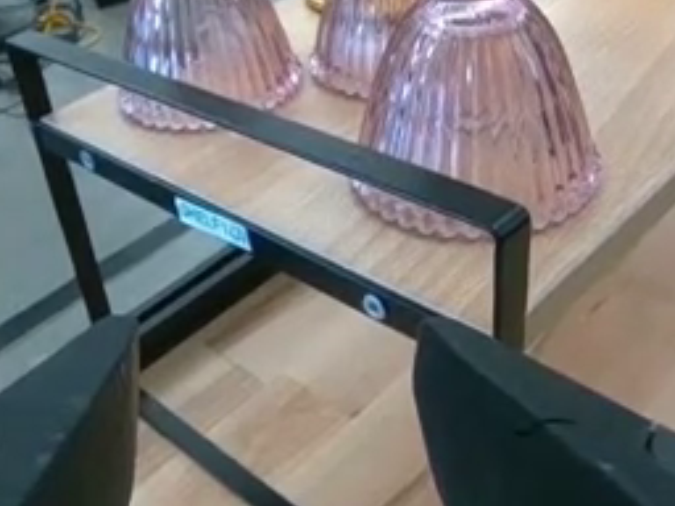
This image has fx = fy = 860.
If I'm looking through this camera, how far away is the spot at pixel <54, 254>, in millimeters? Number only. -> 1813
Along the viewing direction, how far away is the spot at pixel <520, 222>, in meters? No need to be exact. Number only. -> 0.18
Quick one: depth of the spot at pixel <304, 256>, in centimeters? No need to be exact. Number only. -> 23
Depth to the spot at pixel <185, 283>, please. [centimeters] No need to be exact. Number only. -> 40
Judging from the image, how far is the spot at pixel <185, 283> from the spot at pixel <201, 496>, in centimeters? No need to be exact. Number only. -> 11
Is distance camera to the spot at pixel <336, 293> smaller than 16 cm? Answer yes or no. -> No
